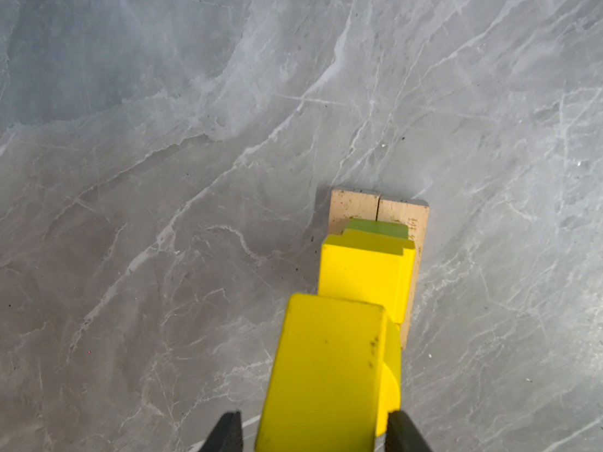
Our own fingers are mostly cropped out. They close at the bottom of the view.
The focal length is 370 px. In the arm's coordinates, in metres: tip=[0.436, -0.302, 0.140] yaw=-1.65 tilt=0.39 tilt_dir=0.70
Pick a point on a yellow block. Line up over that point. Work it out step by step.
Yellow block: pixel (318, 422)
Spot straight below the gripper: (311, 437)
Error right in the image ≈ 0.003 m
Error up in the image ≈ 0.008 m
Image right, in the arm's axes = (cos(yaw), sin(yaw)) = (cos(-1.65), sin(-1.65)) = (-0.079, -0.997)
Image up, in the arm's axes = (-sin(yaw), cos(yaw)) = (0.997, -0.079)
Move = error right · image right + error up · image up = 0.003 · (-0.079, -0.997) + 0.008 · (0.997, -0.079) = (0.008, -0.004) m
Target = tip + move = (0.436, -0.302) + (0.008, -0.004) = (0.444, -0.306) m
Distance to move = √(0.008² + (-0.004)²) = 0.009 m
Lined up already (within 0.02 m)? 0.009 < 0.02, so yes
